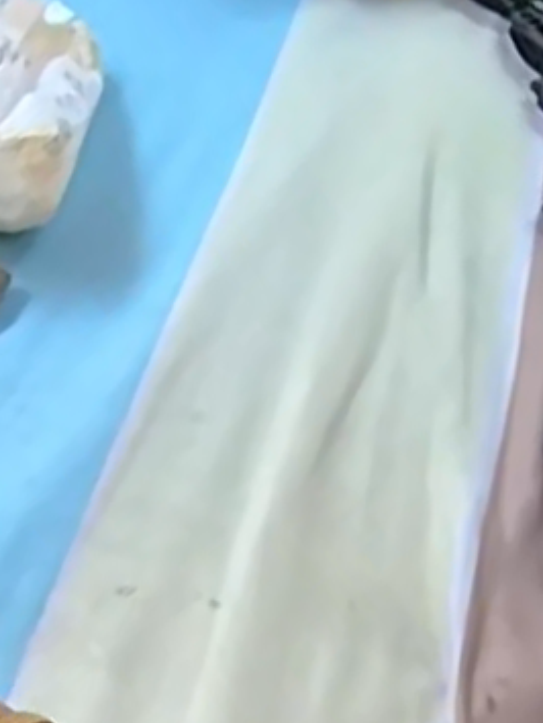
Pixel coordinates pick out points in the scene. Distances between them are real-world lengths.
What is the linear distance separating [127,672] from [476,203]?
29.6cm

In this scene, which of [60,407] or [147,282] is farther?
[147,282]

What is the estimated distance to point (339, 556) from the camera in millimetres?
426

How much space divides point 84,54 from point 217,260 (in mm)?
149

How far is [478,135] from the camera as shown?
0.610 meters

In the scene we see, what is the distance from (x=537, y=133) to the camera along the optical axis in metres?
0.626

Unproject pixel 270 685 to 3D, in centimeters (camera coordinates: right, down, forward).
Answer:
(0.0, 10.6, 38.4)

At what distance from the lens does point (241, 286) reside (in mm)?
511

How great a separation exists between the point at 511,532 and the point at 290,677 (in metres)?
0.105

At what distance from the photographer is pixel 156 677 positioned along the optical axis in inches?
14.97

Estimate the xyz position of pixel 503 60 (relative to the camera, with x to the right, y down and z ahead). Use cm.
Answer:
(12.3, -16.0, 66.4)

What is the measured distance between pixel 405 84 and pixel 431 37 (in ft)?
0.179

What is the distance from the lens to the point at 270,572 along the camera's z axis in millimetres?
416

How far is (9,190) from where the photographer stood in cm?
49.8

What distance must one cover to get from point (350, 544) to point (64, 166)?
0.211 m

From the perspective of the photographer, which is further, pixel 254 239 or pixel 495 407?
pixel 254 239

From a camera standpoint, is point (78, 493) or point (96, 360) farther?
point (96, 360)

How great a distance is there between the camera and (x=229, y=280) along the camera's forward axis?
1.684ft

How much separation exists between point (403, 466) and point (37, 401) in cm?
14.3

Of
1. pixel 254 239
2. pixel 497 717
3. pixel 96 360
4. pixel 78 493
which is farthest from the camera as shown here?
pixel 254 239

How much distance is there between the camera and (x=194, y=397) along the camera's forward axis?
0.467 m

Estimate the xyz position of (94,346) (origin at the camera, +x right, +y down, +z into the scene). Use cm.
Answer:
(-7.1, -0.6, 48.2)

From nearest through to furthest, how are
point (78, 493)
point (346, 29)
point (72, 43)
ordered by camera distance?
point (78, 493) → point (72, 43) → point (346, 29)
